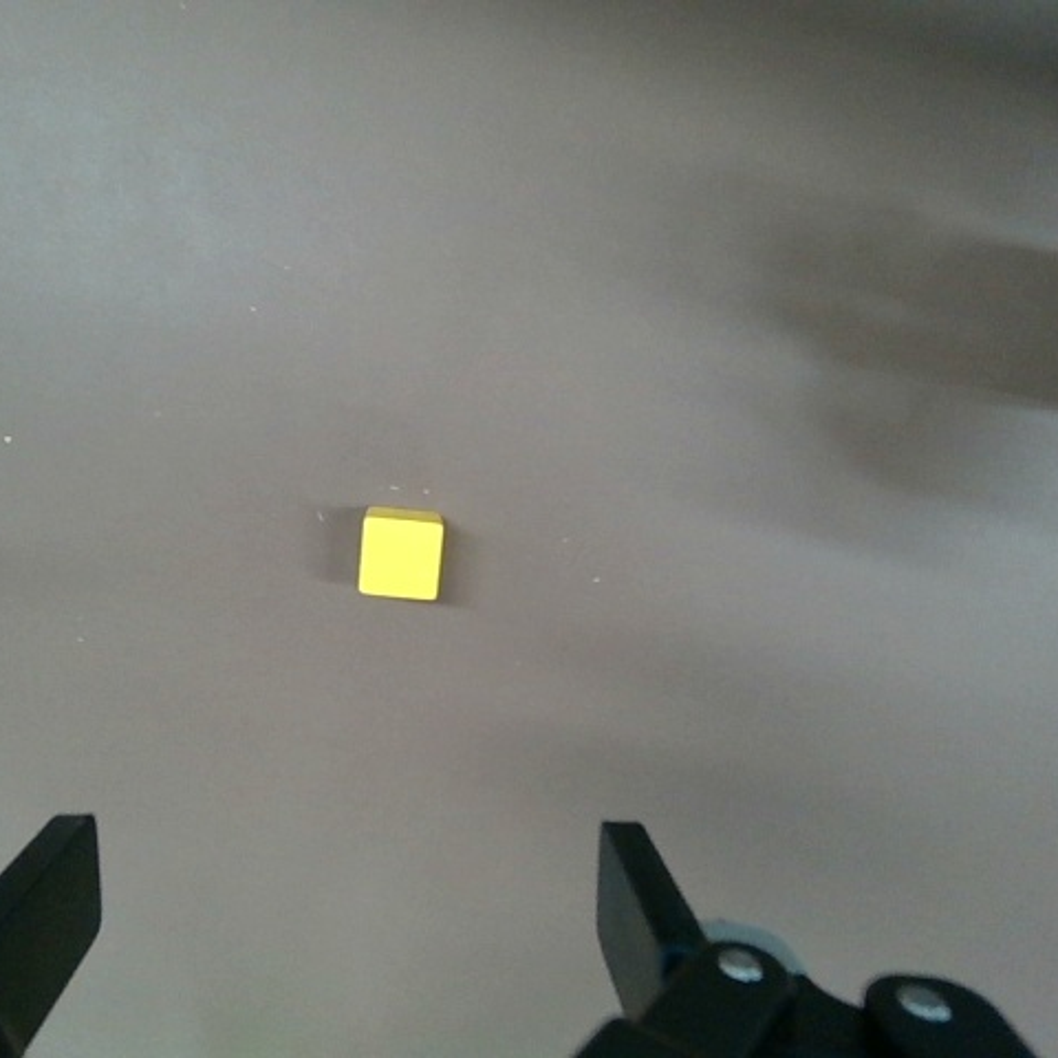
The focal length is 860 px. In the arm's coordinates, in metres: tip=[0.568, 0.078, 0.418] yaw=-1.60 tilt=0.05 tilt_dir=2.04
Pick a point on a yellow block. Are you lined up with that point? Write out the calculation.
Yellow block: at (400, 560)
Spot straight below the gripper: (415, 544)
Error right in the picture ≈ -0.010 m
Error up in the picture ≈ -0.010 m
Picture right, in the arm's axes = (cos(yaw), sin(yaw)) = (cos(-1.60), sin(-1.60)) = (-0.029, -1.000)
Picture up, in the arm's axes = (-sin(yaw), cos(yaw)) = (1.000, -0.029)
Move = error right * picture right + error up * picture up = -0.010 * (-0.029, -1.000) + (-0.010) * (1.000, -0.029) = (-0.010, 0.010) m
Goal = tip + move = (0.568, 0.078) + (-0.010, 0.010) = (0.558, 0.088) m
Length of the move = sqrt((-0.010)^2 + 0.010^2) = 0.014 m
Lined up (within 0.02 m)? 0.014 < 0.02, so yes
